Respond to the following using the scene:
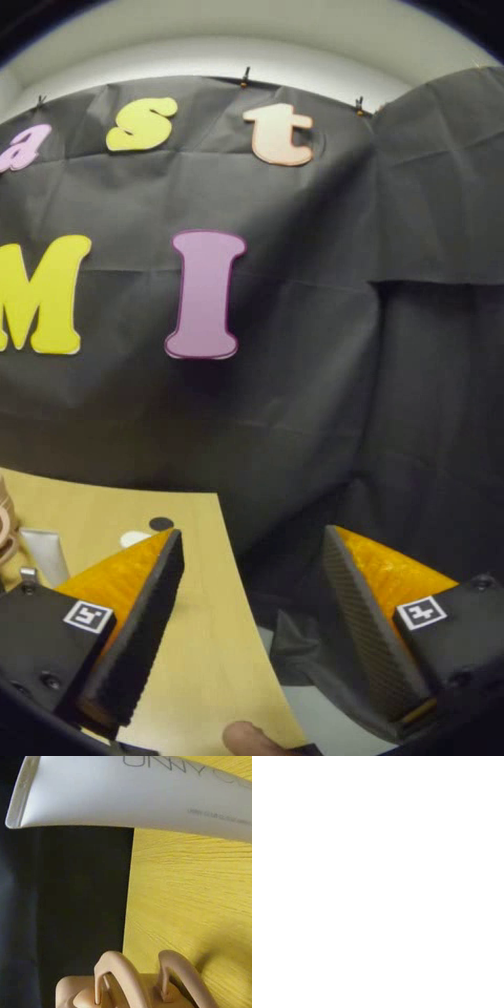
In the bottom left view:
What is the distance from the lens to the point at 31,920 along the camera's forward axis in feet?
1.412

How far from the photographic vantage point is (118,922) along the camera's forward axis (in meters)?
0.473

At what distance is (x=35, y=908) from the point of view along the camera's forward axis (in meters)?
0.431

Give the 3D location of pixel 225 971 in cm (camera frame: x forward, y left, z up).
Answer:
(20.7, -9.1, -9.0)

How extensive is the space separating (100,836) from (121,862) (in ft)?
0.217

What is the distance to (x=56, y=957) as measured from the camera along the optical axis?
0.446 metres

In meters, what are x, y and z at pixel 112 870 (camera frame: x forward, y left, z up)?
(0.463, 0.024, 0.023)

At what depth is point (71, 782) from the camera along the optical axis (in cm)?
8.8

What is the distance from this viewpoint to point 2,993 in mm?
425

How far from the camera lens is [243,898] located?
0.668 ft

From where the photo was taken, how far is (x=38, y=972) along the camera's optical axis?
439mm

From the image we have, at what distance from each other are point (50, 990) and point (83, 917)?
0.182m

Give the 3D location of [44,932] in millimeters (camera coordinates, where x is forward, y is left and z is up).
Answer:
(438, 148, -98)

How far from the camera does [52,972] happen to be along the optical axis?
0.446 metres

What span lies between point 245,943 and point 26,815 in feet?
0.624
